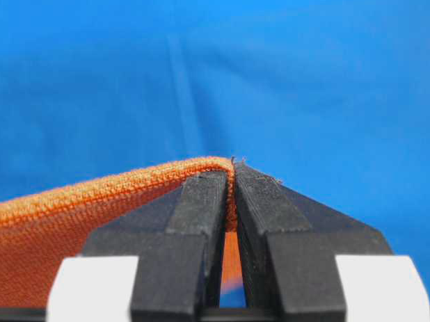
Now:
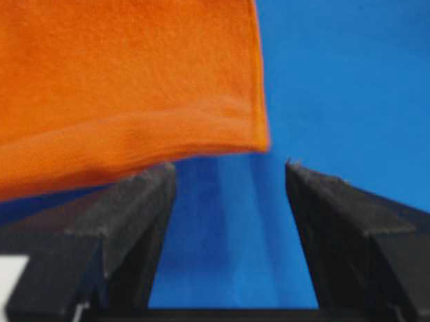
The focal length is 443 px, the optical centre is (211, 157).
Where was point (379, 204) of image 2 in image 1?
on the gripper
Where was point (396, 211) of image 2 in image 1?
on the gripper
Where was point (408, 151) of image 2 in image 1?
out of view
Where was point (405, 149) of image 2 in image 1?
out of view
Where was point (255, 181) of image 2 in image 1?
out of view
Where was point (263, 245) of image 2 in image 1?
out of view
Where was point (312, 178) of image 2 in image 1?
on the gripper
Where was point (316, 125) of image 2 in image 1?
out of view
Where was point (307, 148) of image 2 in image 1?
out of view
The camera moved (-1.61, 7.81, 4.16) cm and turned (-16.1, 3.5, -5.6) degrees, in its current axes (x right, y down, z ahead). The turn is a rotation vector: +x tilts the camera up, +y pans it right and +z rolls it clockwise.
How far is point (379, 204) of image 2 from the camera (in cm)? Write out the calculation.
Same point in image 1: it moves with the camera, so can't triangulate
Estimated depth ≈ 10.1 cm
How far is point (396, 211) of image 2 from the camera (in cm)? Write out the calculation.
Same point in image 1: it moves with the camera, so can't triangulate
Estimated depth ≈ 9.6 cm
